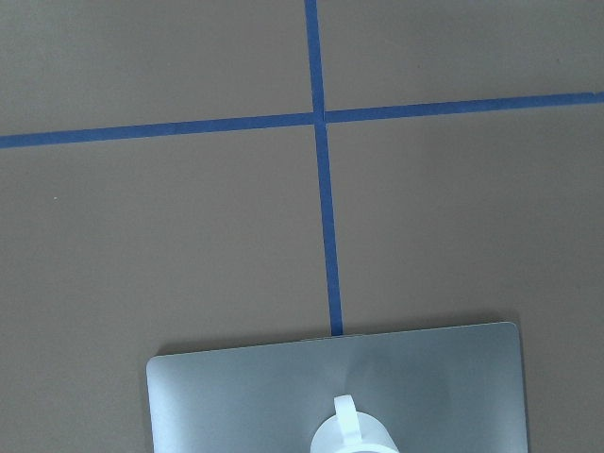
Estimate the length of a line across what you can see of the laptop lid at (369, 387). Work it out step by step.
Actual size ≈ 30.8 cm
Opposite edges: (147, 387), (524, 387)
Size in pixels = 524 - 147 = 377 px
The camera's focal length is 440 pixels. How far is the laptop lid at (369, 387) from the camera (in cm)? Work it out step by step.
Depth = focal length × actual size / size in pixels = 440 × 30.8 / 377 = 35.9 cm
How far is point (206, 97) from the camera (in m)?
0.36
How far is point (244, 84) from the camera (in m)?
0.36
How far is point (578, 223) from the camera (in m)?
0.37
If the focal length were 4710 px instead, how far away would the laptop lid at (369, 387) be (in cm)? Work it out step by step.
Depth = focal length × actual size / size in pixels = 4710 × 30.8 / 377 = 384.8 cm
